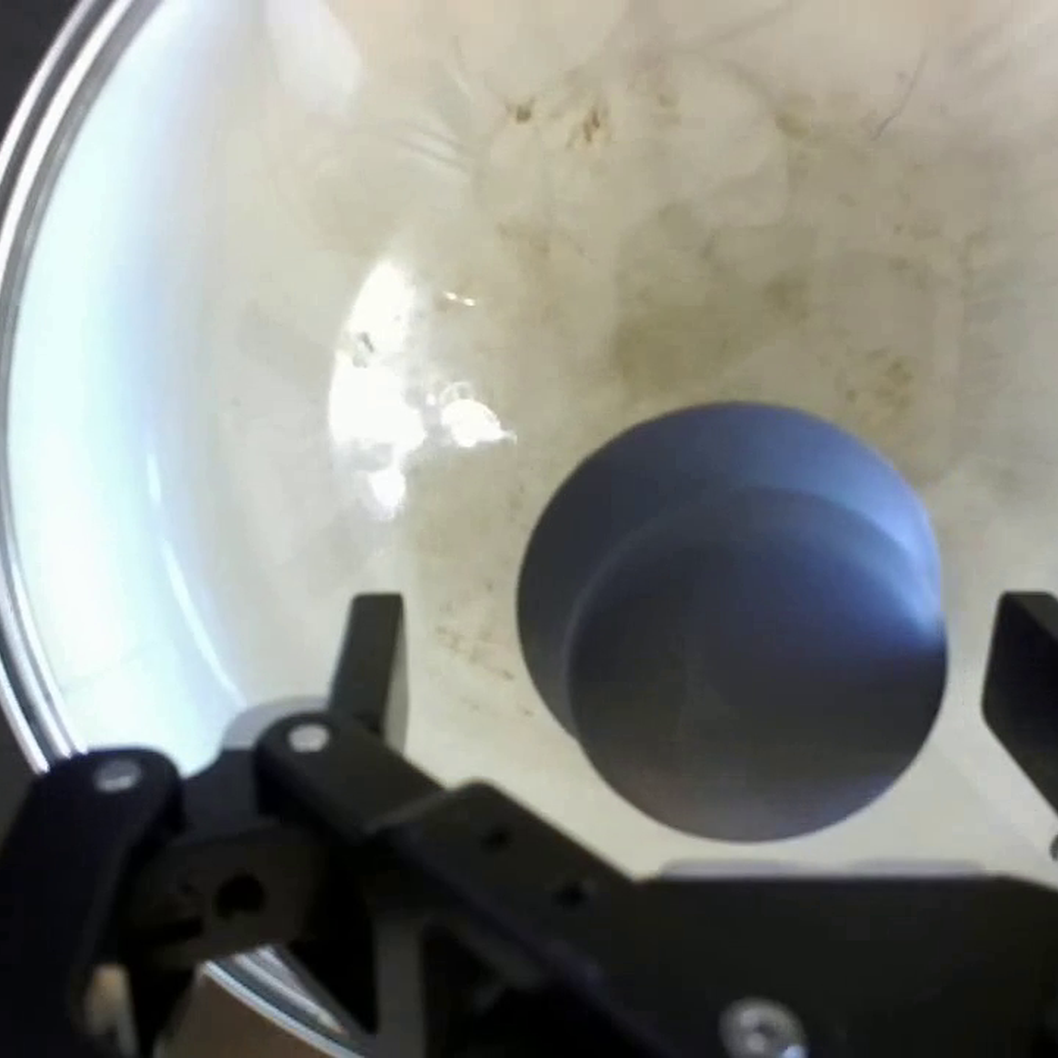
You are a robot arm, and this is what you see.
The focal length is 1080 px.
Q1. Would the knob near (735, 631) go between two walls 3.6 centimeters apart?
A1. No

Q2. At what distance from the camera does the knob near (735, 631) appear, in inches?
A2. The knob near (735, 631) has a depth from the camera of 5.7 inches.

